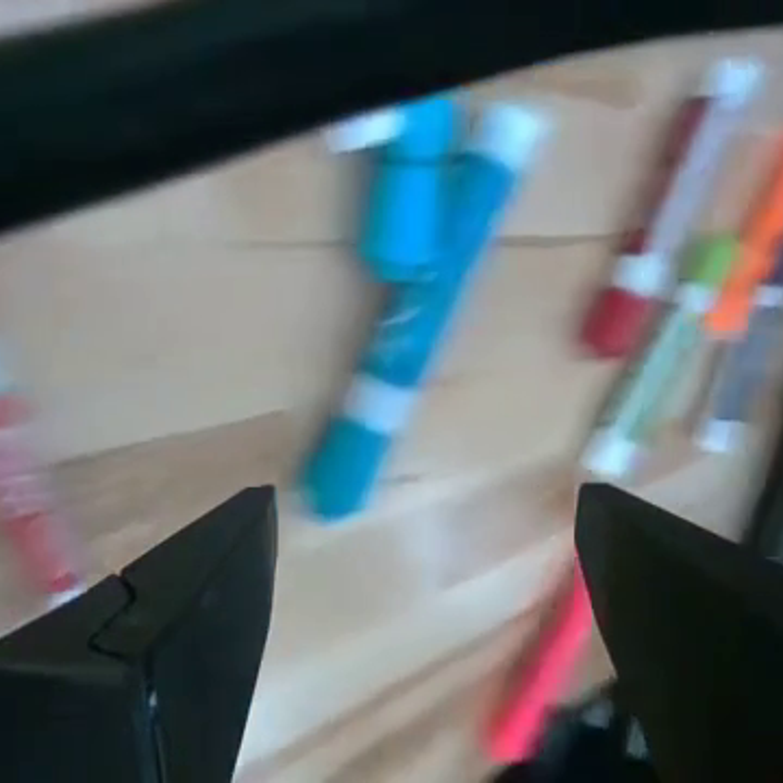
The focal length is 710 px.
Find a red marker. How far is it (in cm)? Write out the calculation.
Pixel: (623, 305)
Edges: (601, 357), (740, 60)
Size in the image = √((740 - 601)² + (357 - 60)²) = 328 px
Actual size ≈ 12.0 cm
Distance = focal length × actual size / size in the image = 710 × 12.0 / 328 = 26.0 cm
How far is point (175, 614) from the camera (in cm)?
6.5
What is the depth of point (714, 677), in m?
0.073
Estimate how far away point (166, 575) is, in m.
0.073
